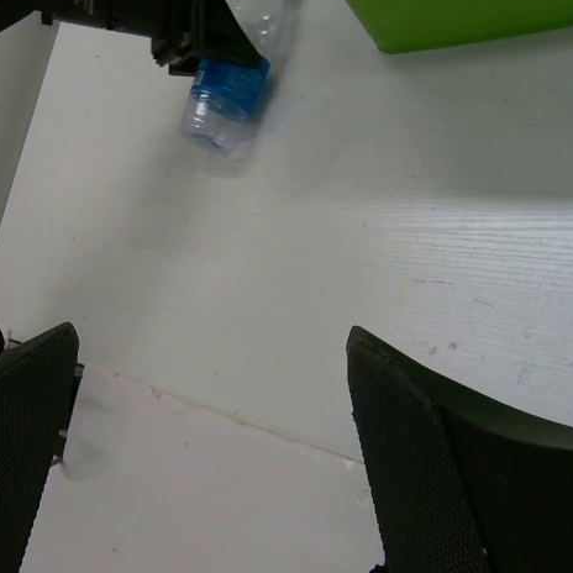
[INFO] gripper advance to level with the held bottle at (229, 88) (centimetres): 39
